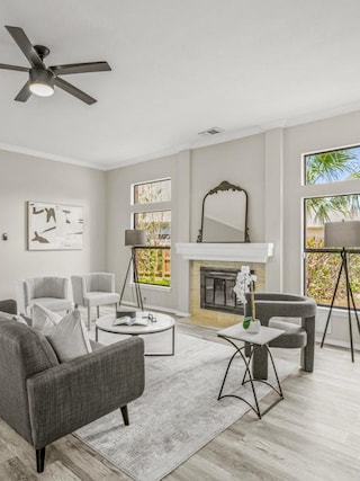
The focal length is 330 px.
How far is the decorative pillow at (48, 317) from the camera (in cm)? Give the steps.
Edges: (30, 307), (59, 323)
Actual span: about 23.1 cm
Apparent span = sqrt((59 - 30)^2 + (323 - 307)^2) = 33 px
Distance from the camera = focal length * actual span / apparent span = 330 * 23.1 / 33 = 231.0 cm
